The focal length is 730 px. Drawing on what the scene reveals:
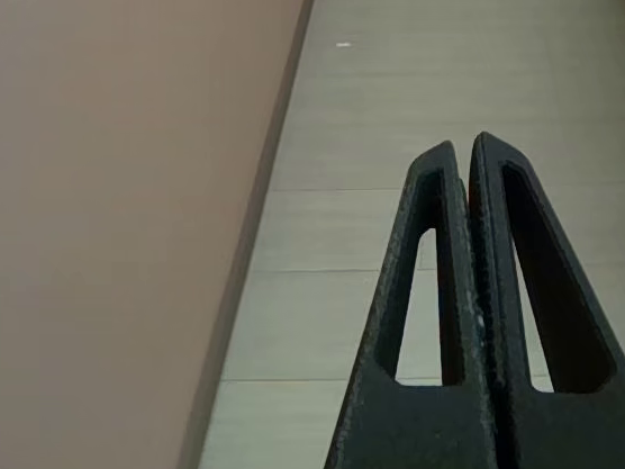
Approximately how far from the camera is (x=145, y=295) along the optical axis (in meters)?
0.778

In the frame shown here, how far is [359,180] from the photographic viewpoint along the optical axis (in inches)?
50.98

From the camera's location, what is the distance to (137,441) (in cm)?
75.4

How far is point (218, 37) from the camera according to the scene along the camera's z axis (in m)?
1.044

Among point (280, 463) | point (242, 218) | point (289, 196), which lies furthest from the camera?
point (289, 196)

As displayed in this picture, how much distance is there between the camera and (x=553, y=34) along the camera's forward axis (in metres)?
1.645

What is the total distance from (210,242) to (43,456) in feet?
1.484

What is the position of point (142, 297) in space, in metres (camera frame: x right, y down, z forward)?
(-0.171, 0.063, 0.771)

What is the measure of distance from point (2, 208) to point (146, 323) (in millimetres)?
284

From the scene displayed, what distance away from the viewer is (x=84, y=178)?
64.8 cm

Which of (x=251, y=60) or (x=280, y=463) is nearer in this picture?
(x=280, y=463)

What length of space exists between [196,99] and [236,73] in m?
0.205

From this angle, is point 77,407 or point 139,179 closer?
point 77,407

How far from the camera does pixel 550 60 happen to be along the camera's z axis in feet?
5.104

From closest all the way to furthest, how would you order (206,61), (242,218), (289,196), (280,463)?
1. (280,463)
2. (206,61)
3. (242,218)
4. (289,196)

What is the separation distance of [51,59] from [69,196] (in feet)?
0.362

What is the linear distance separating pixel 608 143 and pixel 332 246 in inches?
22.24

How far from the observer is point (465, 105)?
1.446 meters

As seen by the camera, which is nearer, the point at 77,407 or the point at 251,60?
the point at 77,407

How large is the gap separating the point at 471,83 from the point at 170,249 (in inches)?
35.14

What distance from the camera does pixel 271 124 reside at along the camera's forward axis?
1.376 meters

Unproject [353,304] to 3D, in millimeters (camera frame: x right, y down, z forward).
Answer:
(61, 102, 1074)

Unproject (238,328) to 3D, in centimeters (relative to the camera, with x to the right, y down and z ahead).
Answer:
(-10.2, 13.4, 106.4)
